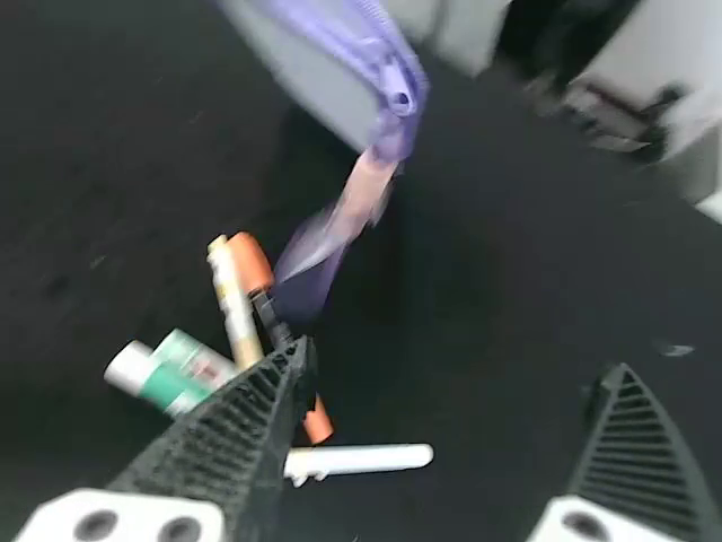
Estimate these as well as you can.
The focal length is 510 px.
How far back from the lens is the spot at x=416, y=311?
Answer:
13.5 in
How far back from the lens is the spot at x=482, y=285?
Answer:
14.2 in
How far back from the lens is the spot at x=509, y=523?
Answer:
11.6 in
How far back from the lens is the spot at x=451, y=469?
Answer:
11.9 in
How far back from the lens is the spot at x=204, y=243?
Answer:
13.0 in
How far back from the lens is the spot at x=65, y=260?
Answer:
12.1 in
